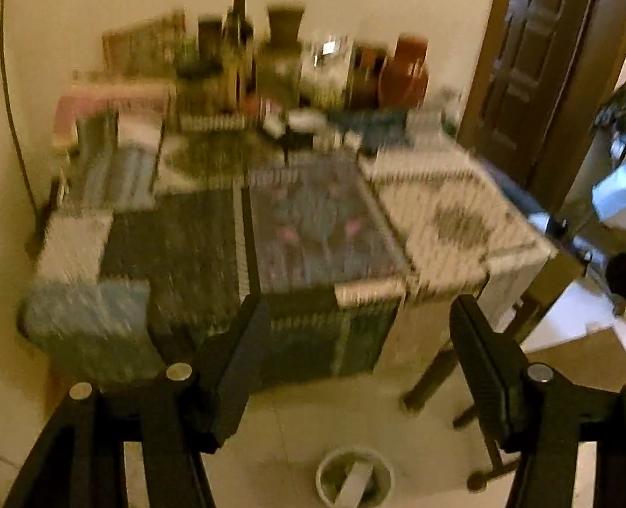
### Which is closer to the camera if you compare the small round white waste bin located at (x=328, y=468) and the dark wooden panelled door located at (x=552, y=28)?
The small round white waste bin.

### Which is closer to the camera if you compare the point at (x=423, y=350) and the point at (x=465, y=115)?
The point at (x=423, y=350).

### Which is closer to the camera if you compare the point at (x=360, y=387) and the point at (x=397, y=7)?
The point at (x=397, y=7).

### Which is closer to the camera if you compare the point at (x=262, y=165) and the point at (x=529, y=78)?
The point at (x=262, y=165).

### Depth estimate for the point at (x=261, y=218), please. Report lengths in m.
0.504 m.

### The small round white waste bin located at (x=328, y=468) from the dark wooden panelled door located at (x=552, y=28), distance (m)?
2.104 m.

